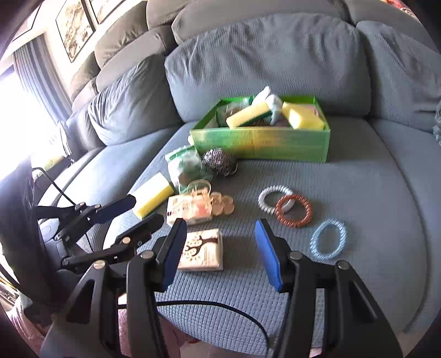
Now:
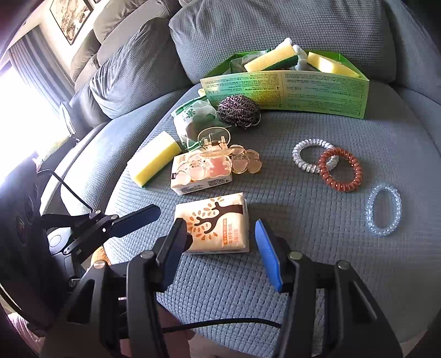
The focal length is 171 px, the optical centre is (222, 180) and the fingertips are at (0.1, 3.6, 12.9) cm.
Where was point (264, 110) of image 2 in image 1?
[240, 159]
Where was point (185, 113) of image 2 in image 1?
[178, 163]
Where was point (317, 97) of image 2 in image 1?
[285, 148]
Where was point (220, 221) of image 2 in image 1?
[203, 248]
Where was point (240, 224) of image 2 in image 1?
[216, 251]
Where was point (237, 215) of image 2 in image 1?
[214, 244]
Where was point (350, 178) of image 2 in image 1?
[302, 216]
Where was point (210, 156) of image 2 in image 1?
[196, 202]
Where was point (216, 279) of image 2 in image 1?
[200, 289]
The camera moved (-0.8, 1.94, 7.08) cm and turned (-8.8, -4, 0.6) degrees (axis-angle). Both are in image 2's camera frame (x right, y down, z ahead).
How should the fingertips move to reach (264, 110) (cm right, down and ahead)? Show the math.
Same point in image 1: (240, 159)
Lens distortion: too large to triangulate
Estimated depth ~ 26.3 cm
Right of the camera ~ 7.1 cm
Down from the camera ~ -11.7 cm
Offset = (right, down, depth) - fingertips = (7.1, -11.7, 26.3) - (0.1, 3.6, 12.9) = (7.0, -15.3, 13.4) cm
Is that point where the fingertips would close? no
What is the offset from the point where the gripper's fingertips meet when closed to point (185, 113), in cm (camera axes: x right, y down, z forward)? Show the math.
Same point in image 1: (178, 163)
Lens distortion: too large to triangulate
Estimated depth ~ 22.8 cm
Right of the camera ~ -5.2 cm
Down from the camera ~ -9.6 cm
Offset = (right, down, depth) - fingertips = (-5.2, -9.6, 22.8) - (0.1, 3.6, 12.9) = (-5.3, -13.2, 9.9) cm
Is that point where the fingertips would close? no
